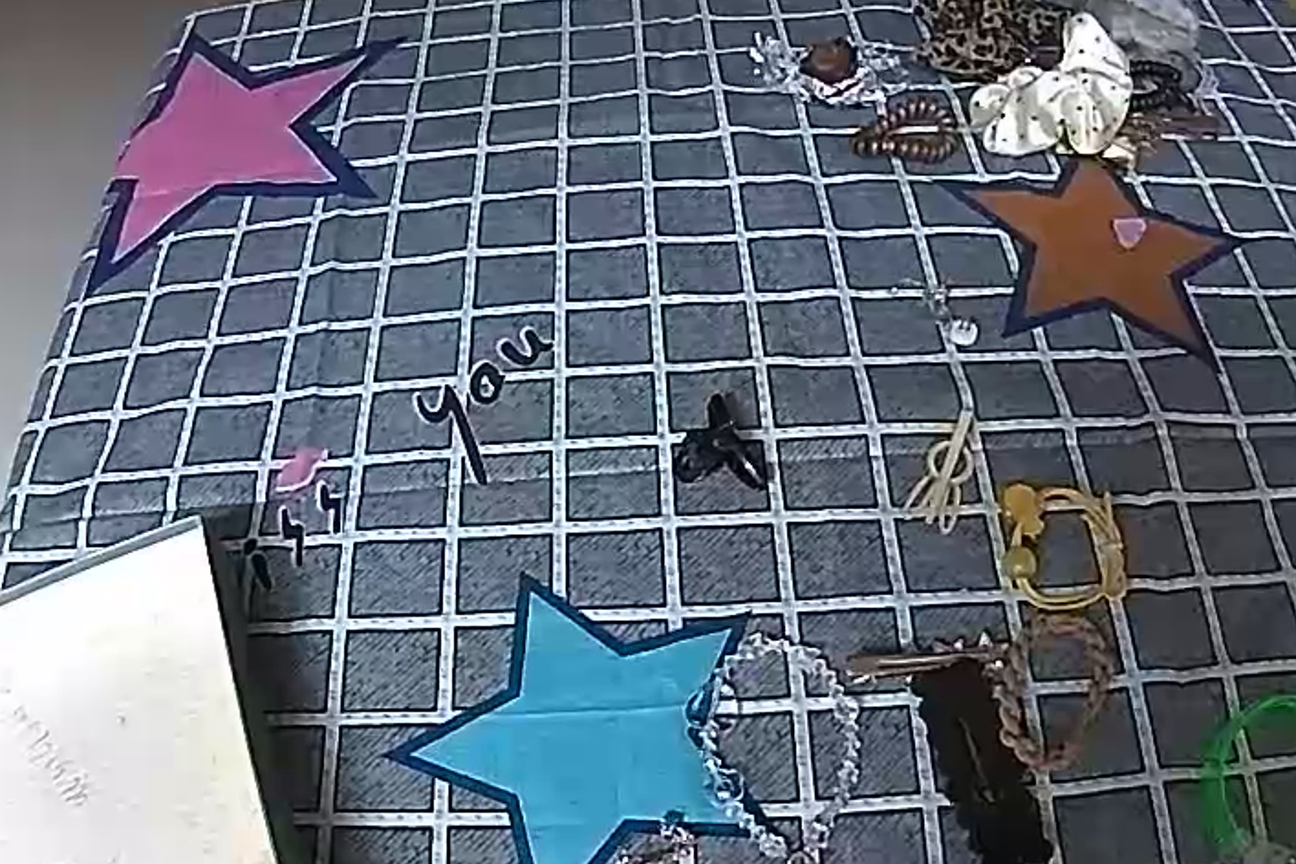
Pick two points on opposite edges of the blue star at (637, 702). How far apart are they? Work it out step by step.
Physical span: about 10.8 cm
Endpoints: (507, 808), (740, 619)
Span in pixels = sqrt((740 - 507)^2 + (808 - 619)^2) = 300 px
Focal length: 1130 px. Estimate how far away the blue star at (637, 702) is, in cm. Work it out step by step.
Depth = focal length * physical span / span in pixels = 1130 * 10.8 / 300 = 40.7 cm
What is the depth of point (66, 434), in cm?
49.1
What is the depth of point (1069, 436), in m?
0.437
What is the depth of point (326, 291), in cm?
51.6
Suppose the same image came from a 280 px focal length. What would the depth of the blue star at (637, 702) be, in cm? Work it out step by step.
Depth = focal length * physical span / span in pixels = 280 * 10.8 / 300 = 10.1 cm
